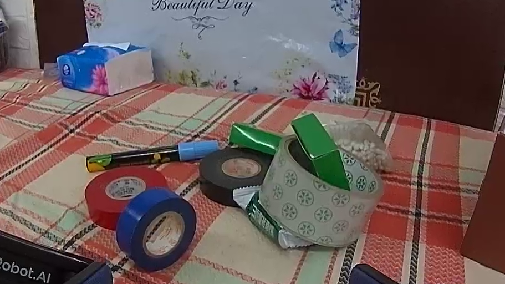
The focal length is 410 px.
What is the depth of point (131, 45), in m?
0.60
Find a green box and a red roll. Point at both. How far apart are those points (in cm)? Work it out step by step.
Green box: at (316, 142), depth ≈ 28.5 cm
Red roll: at (110, 192), depth ≈ 35.1 cm
Offset in the image plane ≈ 17.2 cm
Depth offset = 35.1 - 28.5 = 6.6 cm
Straight-line distance = √(offset in the image plane² + depth offset²) = √(17.2² + 6.6²) = 18.4 cm
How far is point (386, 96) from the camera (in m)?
0.53
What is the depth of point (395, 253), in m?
0.30
